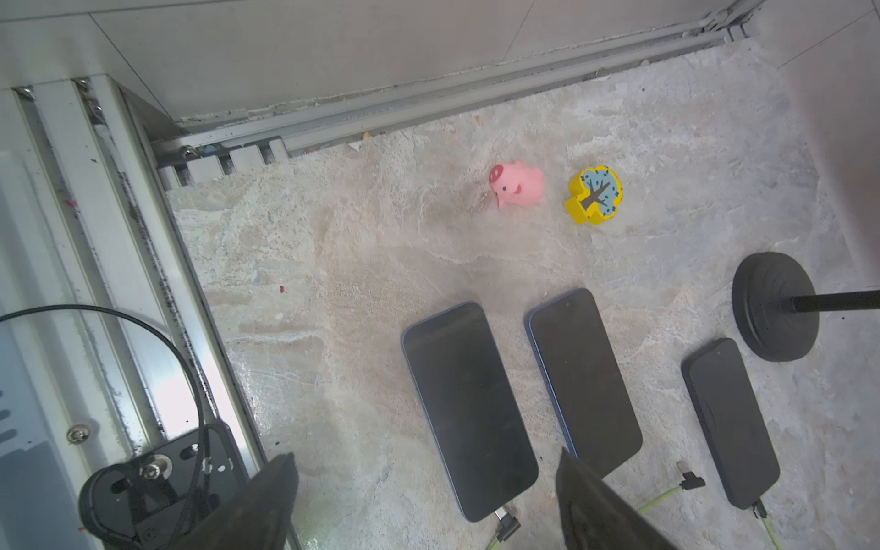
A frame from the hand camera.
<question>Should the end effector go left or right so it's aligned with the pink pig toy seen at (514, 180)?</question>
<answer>right</answer>
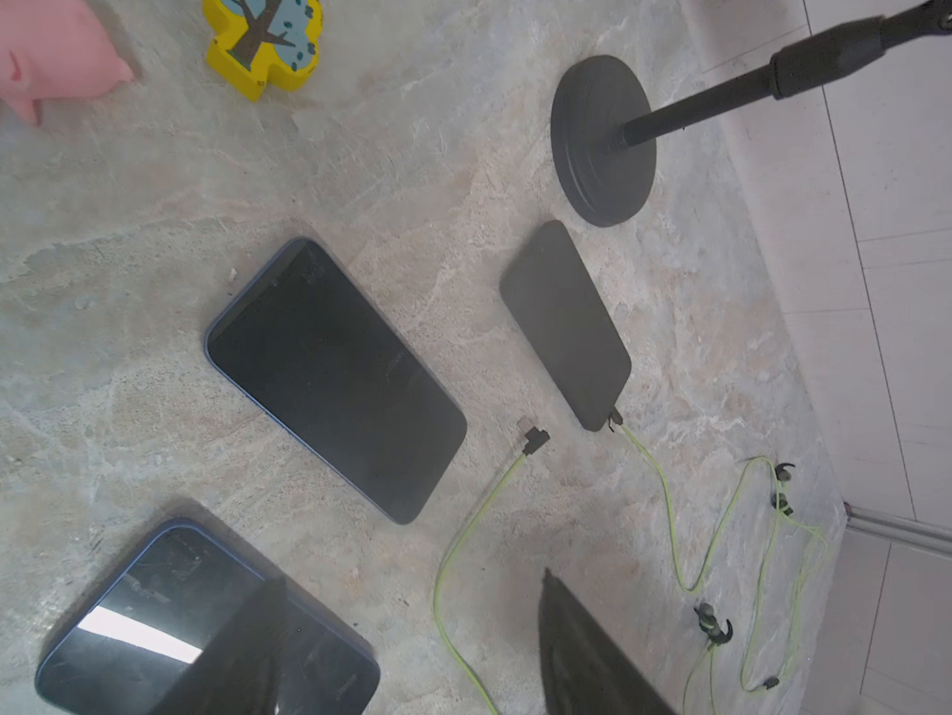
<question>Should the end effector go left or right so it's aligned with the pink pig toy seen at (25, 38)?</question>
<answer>left</answer>
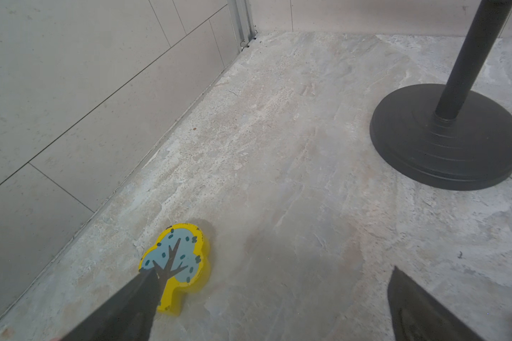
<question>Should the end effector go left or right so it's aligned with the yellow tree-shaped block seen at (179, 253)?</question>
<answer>left</answer>
